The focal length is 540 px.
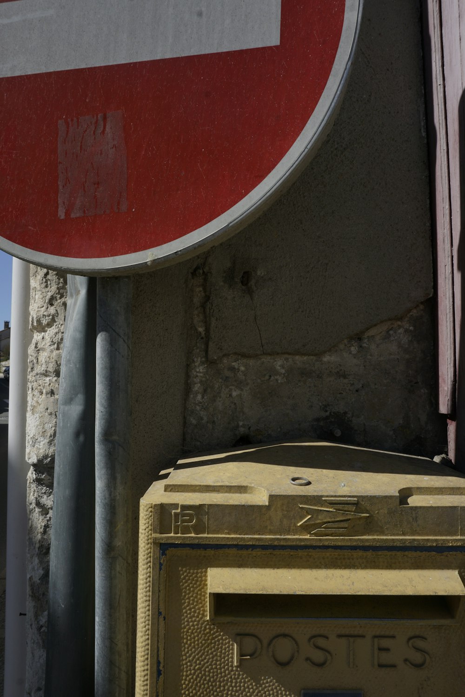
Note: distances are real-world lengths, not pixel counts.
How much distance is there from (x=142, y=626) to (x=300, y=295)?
30.0 inches

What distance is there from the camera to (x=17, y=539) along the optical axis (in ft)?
4.52

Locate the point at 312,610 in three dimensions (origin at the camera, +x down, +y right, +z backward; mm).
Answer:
(439, 133, -895)

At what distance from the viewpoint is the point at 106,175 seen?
0.95m

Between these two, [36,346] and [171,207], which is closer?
[171,207]

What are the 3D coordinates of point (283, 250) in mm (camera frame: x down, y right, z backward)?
(-233, 122, -1271)

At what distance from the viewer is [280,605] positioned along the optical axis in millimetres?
903

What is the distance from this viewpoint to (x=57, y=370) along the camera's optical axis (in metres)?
1.35

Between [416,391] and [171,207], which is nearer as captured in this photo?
[171,207]

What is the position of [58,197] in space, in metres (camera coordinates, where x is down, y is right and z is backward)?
(-0.27, -0.32, -0.97)

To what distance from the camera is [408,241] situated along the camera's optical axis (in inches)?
49.7

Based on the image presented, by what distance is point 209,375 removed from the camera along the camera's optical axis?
1268 mm

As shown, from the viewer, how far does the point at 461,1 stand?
1127 millimetres

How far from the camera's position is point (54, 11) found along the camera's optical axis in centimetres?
96

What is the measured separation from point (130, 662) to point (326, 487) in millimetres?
685

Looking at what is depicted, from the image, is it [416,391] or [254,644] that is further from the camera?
[416,391]

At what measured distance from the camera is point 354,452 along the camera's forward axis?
109cm

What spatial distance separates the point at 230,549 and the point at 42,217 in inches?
26.5

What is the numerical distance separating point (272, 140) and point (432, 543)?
72 centimetres

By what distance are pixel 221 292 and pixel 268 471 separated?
1.56 ft

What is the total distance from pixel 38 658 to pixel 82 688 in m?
0.26
